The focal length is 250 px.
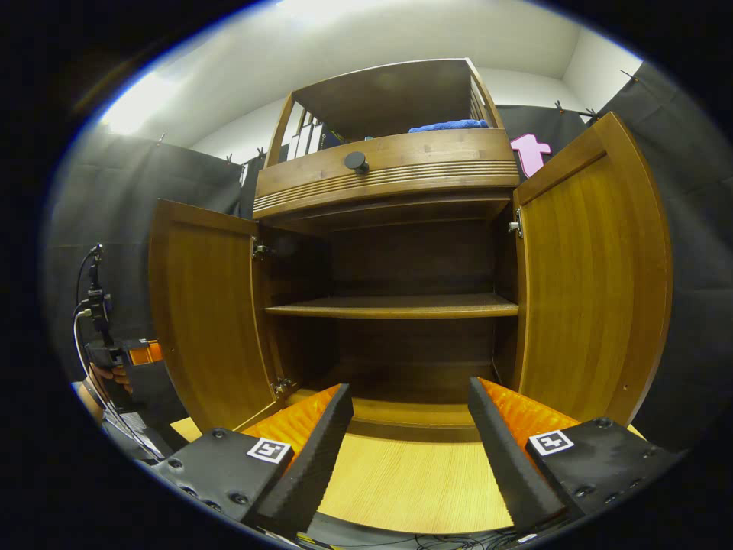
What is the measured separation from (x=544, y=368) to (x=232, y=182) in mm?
1665

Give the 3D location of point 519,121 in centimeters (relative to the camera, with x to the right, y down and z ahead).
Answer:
(72.2, -89.8, 80.7)

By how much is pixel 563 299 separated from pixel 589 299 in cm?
5.9

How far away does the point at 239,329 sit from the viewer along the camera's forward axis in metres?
0.452

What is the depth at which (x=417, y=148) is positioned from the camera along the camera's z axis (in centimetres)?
39.6

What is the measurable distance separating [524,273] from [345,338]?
69.9 cm

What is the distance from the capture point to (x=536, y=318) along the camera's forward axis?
0.989ft

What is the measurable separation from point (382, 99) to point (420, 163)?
502 millimetres

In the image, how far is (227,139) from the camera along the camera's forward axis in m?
1.333

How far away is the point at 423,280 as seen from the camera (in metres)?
0.773

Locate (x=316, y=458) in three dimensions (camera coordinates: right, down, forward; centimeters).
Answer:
(-2.4, 8.1, 6.9)

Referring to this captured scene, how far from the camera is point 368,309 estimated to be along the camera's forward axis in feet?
1.554

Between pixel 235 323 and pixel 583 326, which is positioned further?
pixel 235 323

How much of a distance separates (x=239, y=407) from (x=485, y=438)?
509 millimetres

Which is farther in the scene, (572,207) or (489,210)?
(489,210)

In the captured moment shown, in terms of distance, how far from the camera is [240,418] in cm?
38.6

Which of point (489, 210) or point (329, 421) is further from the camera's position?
point (489, 210)

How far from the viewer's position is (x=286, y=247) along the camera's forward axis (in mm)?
625

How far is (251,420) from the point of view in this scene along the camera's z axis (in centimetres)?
40.7

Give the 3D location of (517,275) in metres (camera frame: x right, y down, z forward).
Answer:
(0.273, -0.001, 0.380)

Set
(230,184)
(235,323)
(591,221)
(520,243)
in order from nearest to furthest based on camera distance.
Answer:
(591,221) → (520,243) → (235,323) → (230,184)

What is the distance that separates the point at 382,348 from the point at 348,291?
0.880 feet

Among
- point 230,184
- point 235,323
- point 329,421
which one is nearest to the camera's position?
point 329,421
